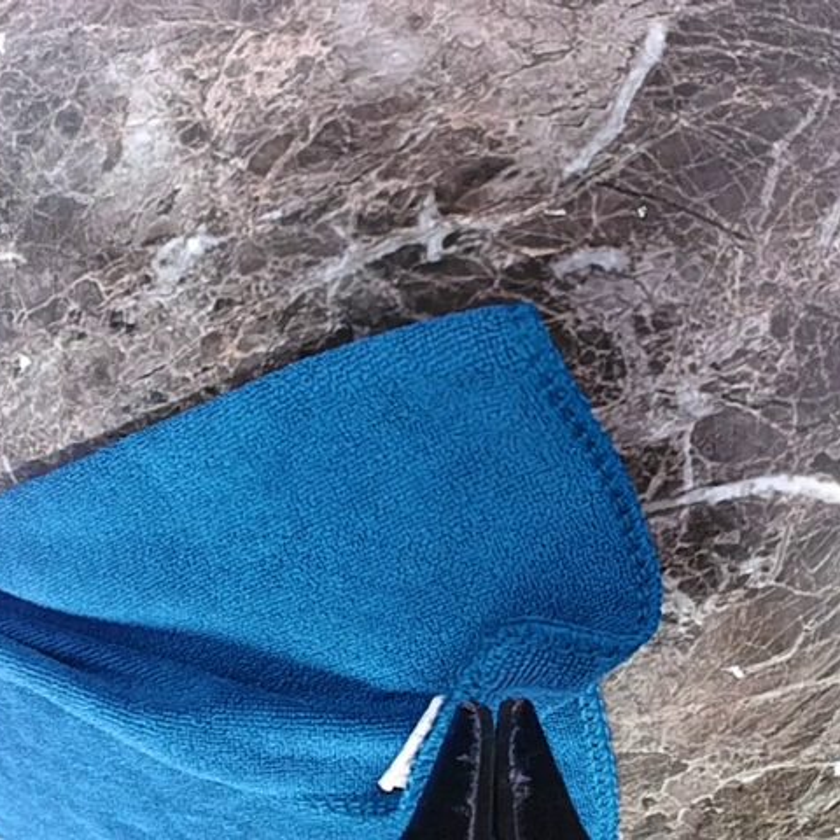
[request] How far into the scene is the blue cloth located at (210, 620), counting from the camera, in centimeters? Format: JSON
[reply] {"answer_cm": 12.4}
[request] From the wrist camera, does the blue cloth show up left or right of the gripper? Format: JSON
[reply] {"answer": "left"}
